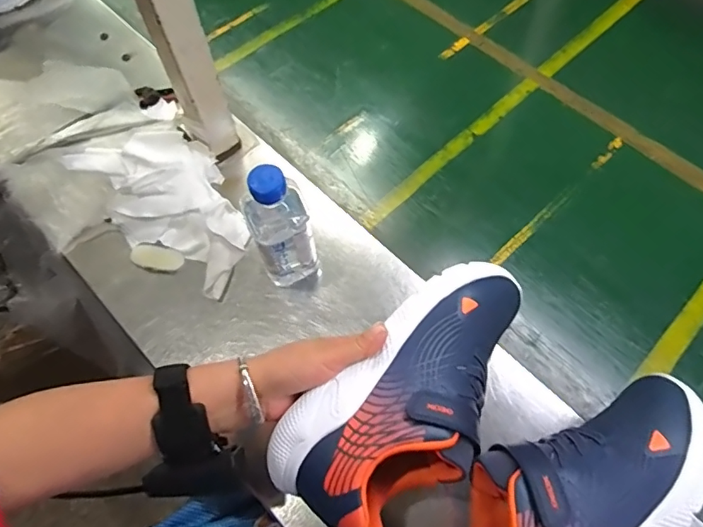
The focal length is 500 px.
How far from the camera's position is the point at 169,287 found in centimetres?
55.8

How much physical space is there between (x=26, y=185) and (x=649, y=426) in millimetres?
692

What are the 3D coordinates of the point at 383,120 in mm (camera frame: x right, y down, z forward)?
(45, -201, 694)

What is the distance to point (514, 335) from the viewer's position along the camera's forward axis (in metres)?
0.551

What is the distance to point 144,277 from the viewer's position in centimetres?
56.6

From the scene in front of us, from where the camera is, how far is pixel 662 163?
0.653 m

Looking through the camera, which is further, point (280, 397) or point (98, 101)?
point (98, 101)

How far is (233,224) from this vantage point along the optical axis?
0.577 meters

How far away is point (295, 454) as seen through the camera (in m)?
0.372

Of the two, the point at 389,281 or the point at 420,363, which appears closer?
the point at 420,363

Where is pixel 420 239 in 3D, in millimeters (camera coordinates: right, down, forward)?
(84, -30, 609)

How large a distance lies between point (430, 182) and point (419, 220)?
2.40 inches

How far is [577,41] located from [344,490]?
0.744m

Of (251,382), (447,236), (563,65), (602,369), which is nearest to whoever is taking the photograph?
(251,382)

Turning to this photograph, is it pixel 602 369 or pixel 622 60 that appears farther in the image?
pixel 622 60

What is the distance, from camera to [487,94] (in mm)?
713

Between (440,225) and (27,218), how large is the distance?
0.494m

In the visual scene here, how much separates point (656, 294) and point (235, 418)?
488 millimetres

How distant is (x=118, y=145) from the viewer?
579 mm

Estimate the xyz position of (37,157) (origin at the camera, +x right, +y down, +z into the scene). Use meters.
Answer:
(-0.377, -0.128, 0.614)

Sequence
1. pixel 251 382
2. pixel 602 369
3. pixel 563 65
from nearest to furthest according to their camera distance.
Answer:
pixel 251 382, pixel 602 369, pixel 563 65

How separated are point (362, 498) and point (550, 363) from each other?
0.289m

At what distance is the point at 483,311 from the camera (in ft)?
1.439
